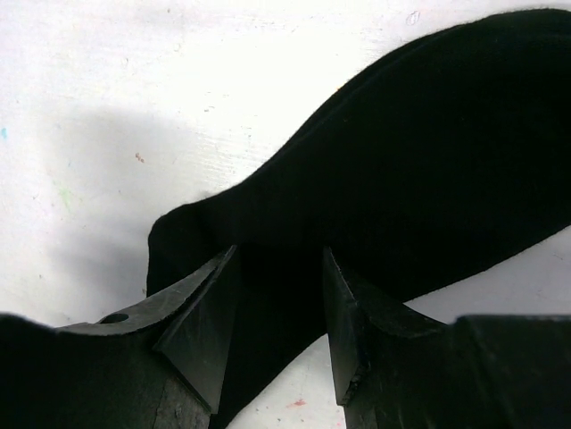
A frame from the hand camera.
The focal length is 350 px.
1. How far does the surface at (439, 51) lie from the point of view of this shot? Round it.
12 cm.
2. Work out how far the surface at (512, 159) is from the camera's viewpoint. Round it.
12 cm.
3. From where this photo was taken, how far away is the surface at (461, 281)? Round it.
13 cm.
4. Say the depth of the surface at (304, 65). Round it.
14 cm.
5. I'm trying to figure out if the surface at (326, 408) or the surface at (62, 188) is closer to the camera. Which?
The surface at (326, 408).
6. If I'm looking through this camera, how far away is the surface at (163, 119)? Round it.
17 cm.
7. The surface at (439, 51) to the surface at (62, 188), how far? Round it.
21 cm.
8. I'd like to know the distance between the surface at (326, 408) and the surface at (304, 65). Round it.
16 cm.
